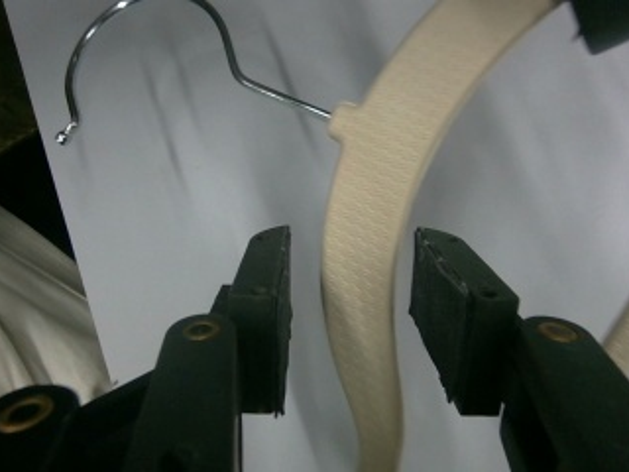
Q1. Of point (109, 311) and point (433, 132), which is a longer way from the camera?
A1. point (109, 311)

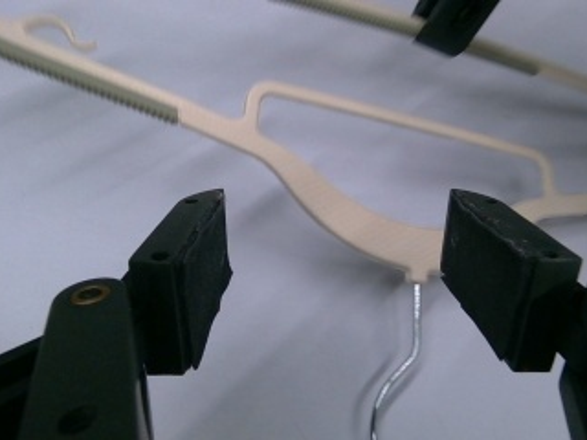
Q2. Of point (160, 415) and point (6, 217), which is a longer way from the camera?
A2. point (6, 217)

